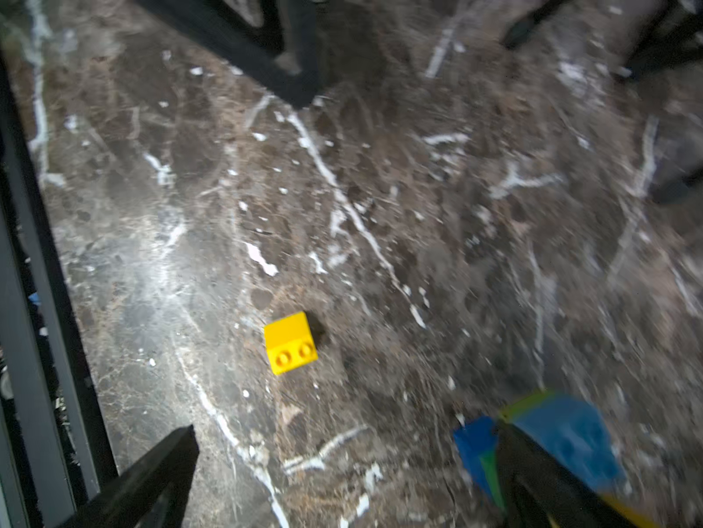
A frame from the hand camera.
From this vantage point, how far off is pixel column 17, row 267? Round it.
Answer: 0.20 m
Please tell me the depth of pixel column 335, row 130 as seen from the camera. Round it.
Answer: 0.25 m
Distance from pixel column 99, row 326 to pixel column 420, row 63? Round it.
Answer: 0.33 m
